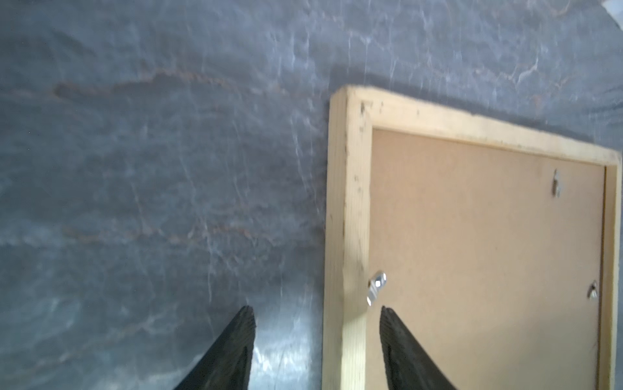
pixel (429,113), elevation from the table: 0.021 meters
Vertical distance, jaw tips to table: 0.019 meters
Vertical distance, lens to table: 0.106 meters
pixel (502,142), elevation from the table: 0.019 meters
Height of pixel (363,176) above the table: 0.020 meters
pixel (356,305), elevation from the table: 0.020 meters
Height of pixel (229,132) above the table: 0.000 meters
